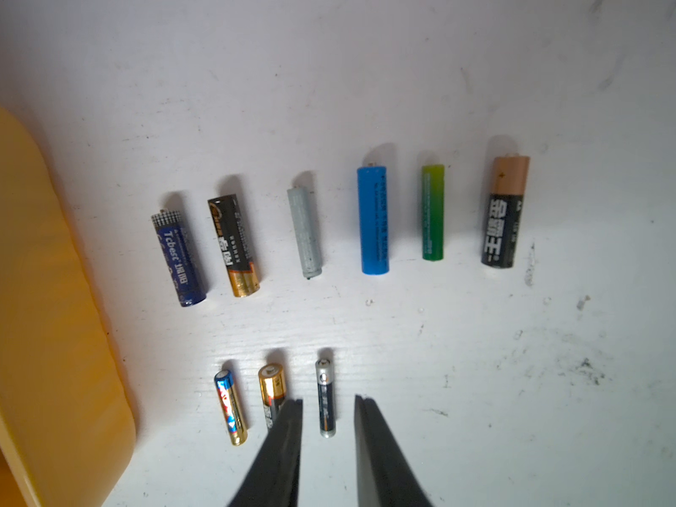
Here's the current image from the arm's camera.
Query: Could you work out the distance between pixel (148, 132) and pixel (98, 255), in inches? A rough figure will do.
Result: Approx. 3 inches
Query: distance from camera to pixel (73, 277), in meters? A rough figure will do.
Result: Approx. 0.14 meters
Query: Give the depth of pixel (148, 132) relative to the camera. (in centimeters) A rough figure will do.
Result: Approx. 14 centimeters
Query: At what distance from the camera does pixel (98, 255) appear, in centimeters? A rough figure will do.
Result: Approx. 15 centimeters
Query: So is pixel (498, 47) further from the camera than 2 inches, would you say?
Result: Yes
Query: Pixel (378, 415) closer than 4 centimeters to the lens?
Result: No
